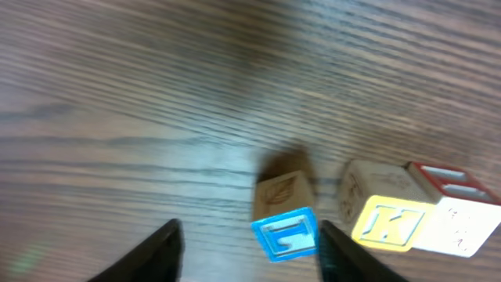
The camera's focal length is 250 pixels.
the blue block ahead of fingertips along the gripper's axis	1.8 centimetres
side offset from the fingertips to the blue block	1.8 centimetres to the right
